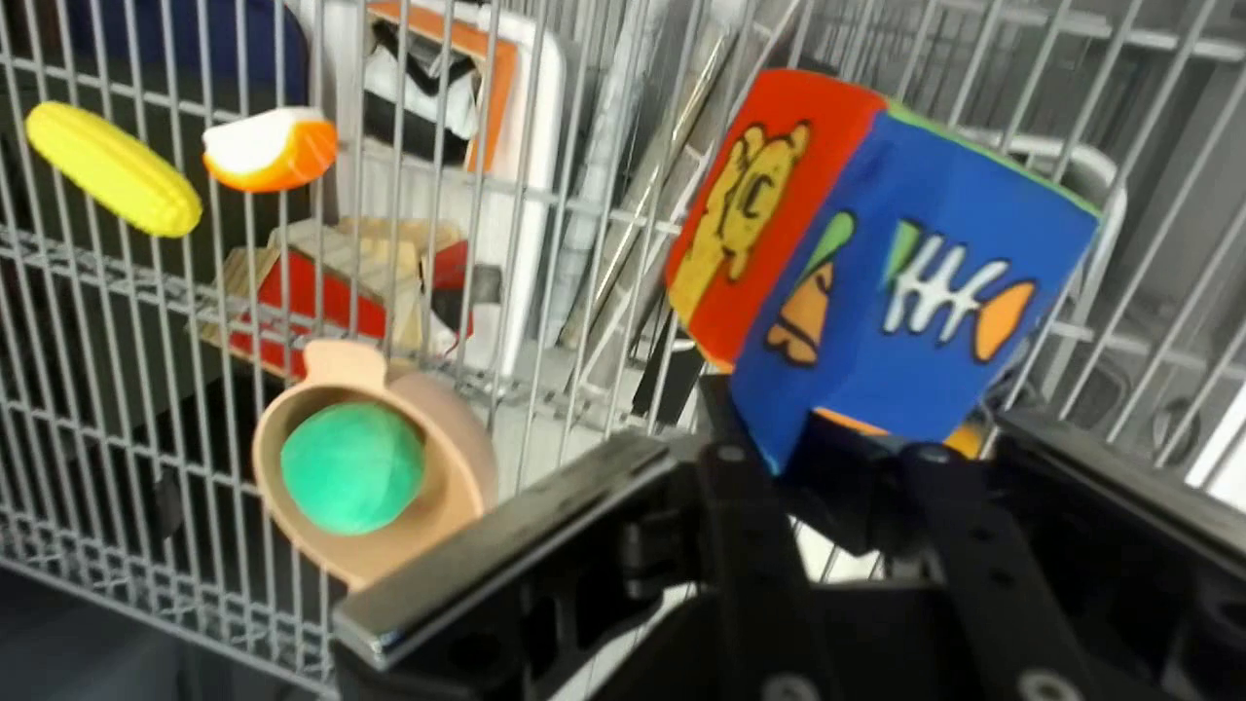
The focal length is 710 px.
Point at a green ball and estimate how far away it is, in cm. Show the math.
Pixel: (352, 451)
Edge pixels: (293, 498), (416, 436)
Apparent size = sqrt((416 - 293)^2 + (498 - 436)^2) = 138 px
Real size ≈ 6.6 cm
Depth = focal length * real size / apparent size = 710 * 6.6 / 138 = 34.0 cm
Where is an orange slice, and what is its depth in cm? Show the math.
Pixel: (270, 152)
Edge pixels: (208, 167), (336, 135)
Apparent size = sqrt((336 - 208)^2 + (167 - 135)^2) = 132 px
Real size ≈ 5.9 cm
Depth = focal length * real size / apparent size = 710 * 5.9 / 132 = 31.7 cm
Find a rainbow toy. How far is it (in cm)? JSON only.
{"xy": [876, 254], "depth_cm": 13.6}
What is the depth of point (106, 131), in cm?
33.3
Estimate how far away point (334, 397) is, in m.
0.341
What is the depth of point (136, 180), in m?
0.327
